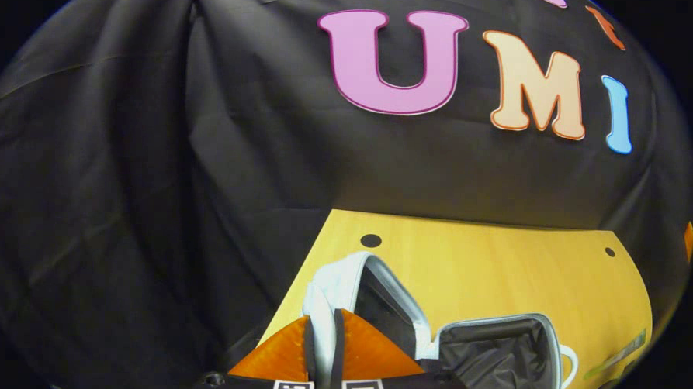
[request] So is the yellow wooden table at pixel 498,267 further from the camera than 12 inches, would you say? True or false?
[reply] True
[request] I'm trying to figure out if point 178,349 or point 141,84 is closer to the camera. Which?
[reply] Point 141,84
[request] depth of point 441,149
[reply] About 22.7 inches
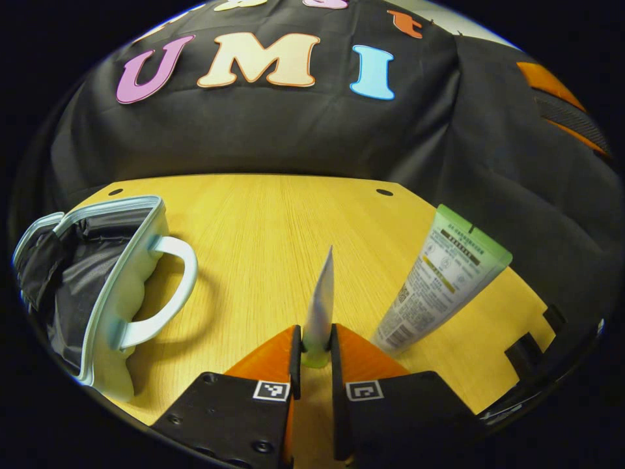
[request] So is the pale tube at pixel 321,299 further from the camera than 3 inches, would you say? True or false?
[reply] True
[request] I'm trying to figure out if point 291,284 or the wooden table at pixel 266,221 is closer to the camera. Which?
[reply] Point 291,284
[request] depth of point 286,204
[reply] About 17.4 inches
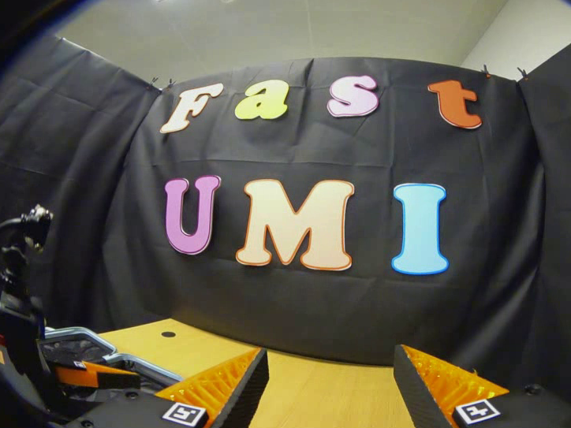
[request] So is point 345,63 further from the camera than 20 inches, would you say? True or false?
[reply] True
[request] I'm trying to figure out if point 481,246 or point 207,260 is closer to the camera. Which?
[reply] Point 481,246
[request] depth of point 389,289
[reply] About 25.2 inches
